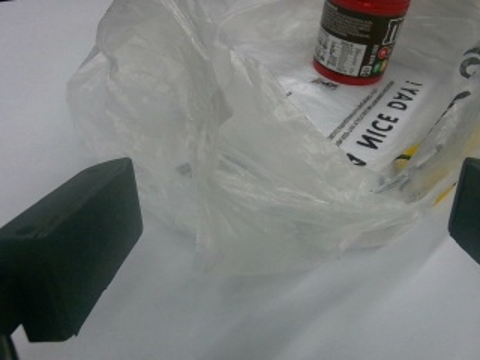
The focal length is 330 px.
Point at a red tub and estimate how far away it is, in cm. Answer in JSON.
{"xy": [360, 38], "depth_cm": 24.9}
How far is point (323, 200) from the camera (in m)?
0.129
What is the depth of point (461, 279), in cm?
15.8
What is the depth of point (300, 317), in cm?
13.8
